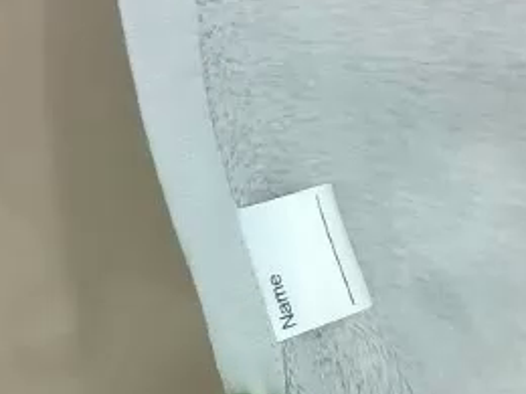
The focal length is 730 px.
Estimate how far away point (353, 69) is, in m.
0.177
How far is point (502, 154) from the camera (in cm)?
18.6
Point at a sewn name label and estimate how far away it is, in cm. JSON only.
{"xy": [306, 289], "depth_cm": 18.6}
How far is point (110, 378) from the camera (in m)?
0.210
